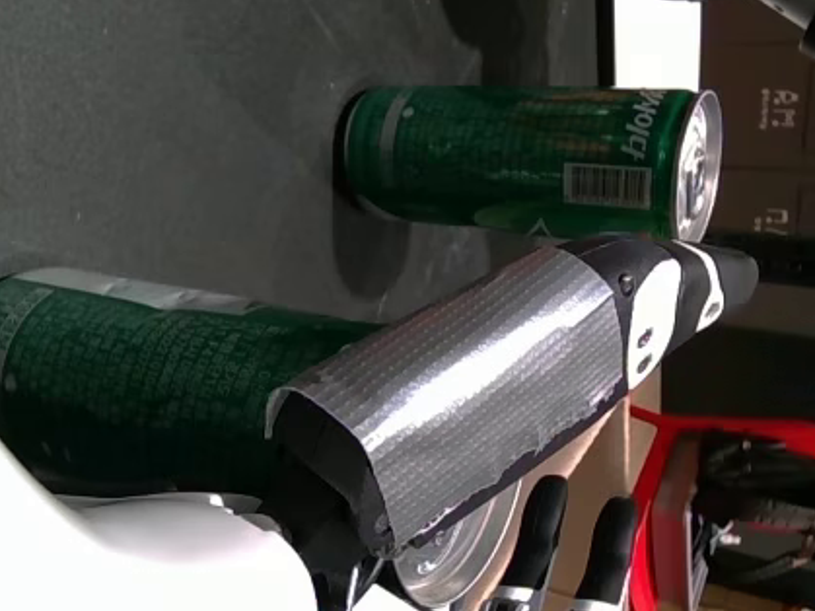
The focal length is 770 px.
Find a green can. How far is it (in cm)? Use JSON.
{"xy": [528, 162], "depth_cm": 24.5}
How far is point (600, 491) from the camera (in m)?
0.37
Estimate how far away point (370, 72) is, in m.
0.29
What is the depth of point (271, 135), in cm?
25.0
